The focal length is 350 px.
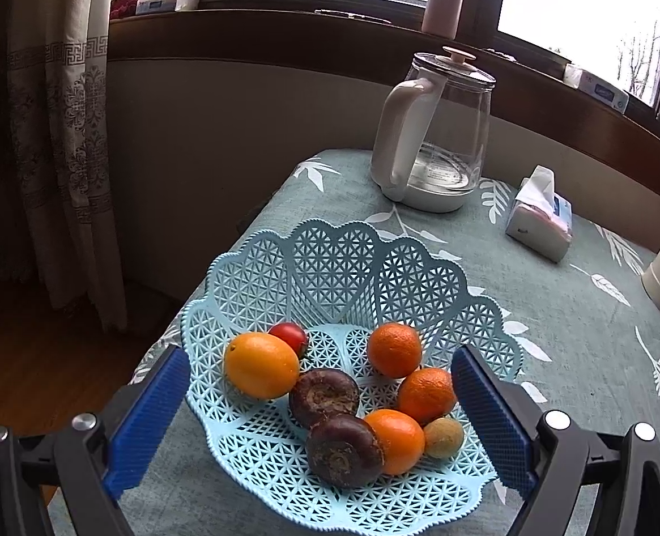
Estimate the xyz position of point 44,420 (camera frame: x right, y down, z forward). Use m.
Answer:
(-0.834, 0.464, 0.695)

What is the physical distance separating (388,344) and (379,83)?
0.527m

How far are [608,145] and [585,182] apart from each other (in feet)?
0.320

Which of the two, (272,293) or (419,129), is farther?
(419,129)

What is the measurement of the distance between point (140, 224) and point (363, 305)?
87.0cm

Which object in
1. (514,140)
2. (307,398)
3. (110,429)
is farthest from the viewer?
(514,140)

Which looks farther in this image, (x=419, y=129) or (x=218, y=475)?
(x=419, y=129)

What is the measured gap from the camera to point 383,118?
34.5cm

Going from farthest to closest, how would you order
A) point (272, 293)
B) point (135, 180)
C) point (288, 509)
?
point (135, 180) > point (272, 293) > point (288, 509)

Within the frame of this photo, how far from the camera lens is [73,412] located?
2.480 feet

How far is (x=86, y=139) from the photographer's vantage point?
0.634 meters

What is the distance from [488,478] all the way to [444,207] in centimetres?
35.5

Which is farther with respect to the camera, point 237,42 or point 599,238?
point 237,42

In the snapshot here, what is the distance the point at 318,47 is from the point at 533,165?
473mm

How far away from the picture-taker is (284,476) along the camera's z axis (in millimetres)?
157

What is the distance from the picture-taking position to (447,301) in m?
0.263

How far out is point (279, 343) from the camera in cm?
19.3

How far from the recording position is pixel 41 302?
3.268 ft

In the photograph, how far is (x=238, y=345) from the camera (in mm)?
182

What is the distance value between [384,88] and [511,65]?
0.818ft

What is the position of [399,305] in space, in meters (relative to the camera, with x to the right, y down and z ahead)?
(0.055, 0.030, 0.274)

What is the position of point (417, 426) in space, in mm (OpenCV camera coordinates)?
(51, 91, 180)

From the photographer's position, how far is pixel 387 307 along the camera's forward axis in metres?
0.274
